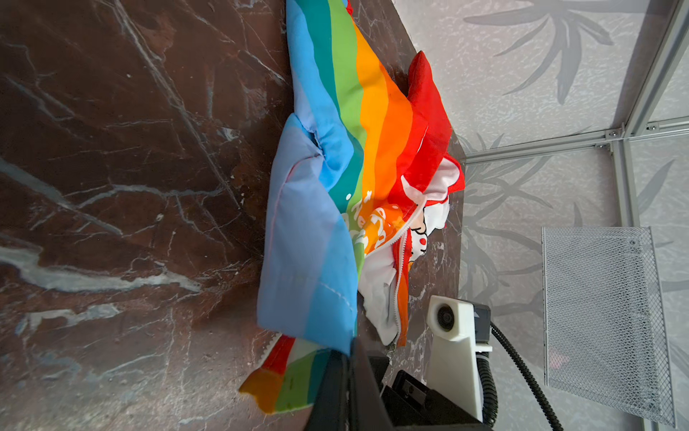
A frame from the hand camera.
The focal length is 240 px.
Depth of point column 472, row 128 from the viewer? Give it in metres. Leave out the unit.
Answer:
0.750
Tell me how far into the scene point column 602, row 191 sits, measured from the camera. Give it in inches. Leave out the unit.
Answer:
25.4
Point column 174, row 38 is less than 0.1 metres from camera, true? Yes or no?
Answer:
No.
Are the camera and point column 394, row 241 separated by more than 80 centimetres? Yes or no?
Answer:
No.
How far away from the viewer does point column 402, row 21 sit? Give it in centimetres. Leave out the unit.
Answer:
45.1
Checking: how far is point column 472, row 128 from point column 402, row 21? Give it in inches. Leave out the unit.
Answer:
16.8
